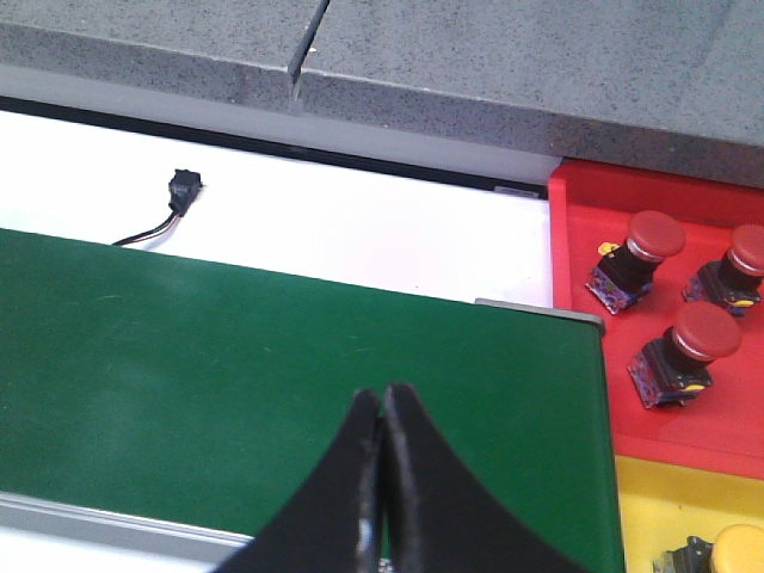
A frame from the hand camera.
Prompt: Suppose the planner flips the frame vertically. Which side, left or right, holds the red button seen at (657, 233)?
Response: Right.

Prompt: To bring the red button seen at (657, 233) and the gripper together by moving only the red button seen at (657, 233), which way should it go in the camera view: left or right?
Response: Left.

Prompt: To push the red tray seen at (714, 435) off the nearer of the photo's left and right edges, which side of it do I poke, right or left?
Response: Left.

